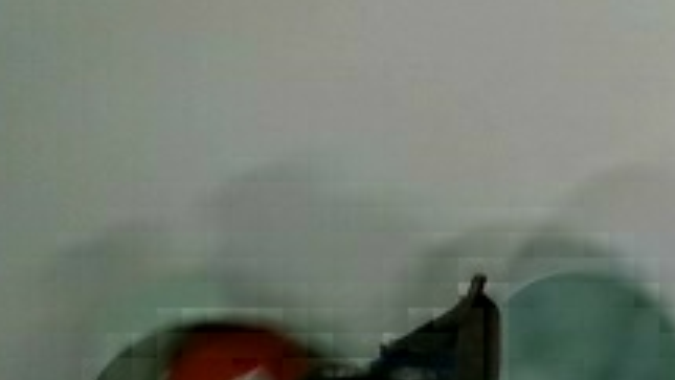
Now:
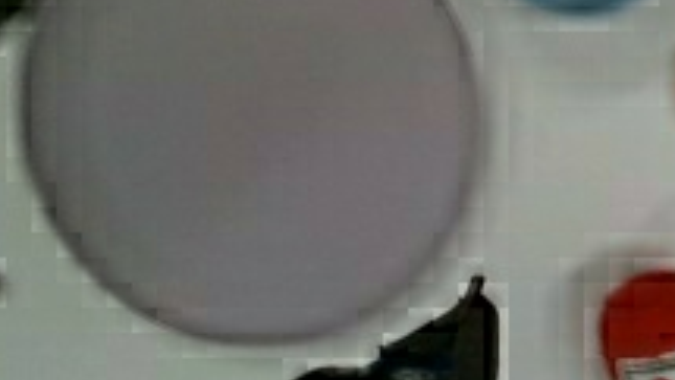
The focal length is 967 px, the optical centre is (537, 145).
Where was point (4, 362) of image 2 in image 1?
out of view
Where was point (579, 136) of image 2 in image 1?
out of view
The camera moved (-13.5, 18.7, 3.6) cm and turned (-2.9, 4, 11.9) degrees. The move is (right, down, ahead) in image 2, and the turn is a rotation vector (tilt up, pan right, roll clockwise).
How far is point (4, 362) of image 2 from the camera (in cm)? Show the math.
In image 1: out of view, so can't triangulate
Depth by eye ≈ 52.5 cm
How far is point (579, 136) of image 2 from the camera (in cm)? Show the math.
In image 1: out of view, so can't triangulate
Depth by eye ≈ 52.9 cm
